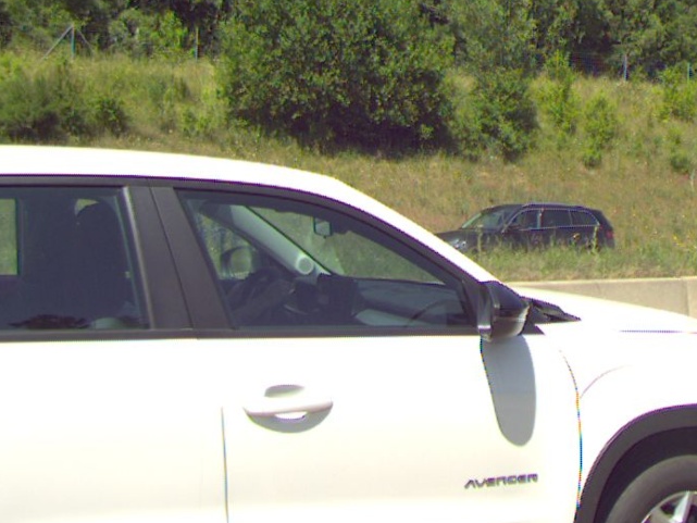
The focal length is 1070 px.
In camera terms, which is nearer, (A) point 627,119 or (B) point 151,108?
(B) point 151,108

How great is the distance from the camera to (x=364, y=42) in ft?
125

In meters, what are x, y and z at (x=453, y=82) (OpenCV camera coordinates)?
(4.68, -7.67, 46.99)

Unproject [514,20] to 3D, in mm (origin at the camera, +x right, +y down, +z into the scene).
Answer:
(6709, -9357, 42316)

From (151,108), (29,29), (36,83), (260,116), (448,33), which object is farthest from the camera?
(448,33)

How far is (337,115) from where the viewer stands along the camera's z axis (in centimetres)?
4109

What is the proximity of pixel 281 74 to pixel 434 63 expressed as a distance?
608 centimetres

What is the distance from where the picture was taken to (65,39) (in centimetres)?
4048

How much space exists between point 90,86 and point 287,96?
7122 millimetres

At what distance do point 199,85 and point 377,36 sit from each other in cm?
702

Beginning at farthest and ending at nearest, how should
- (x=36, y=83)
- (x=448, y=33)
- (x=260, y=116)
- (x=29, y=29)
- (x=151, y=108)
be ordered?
(x=448, y=33) > (x=29, y=29) > (x=260, y=116) > (x=151, y=108) > (x=36, y=83)

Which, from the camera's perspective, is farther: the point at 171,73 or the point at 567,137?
the point at 567,137

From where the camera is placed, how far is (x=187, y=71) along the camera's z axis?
1615 inches

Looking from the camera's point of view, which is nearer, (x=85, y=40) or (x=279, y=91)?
(x=279, y=91)

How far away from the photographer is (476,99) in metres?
41.9

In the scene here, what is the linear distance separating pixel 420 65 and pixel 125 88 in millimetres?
10682

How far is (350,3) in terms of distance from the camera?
3752 centimetres

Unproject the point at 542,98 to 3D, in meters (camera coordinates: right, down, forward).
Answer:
(8.40, -6.82, 45.79)

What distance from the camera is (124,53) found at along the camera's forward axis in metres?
41.5

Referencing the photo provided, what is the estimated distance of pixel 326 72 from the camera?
120 feet

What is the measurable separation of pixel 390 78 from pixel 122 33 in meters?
13.3

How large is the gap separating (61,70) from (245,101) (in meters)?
6.86

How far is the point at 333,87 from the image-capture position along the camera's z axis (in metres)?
37.2
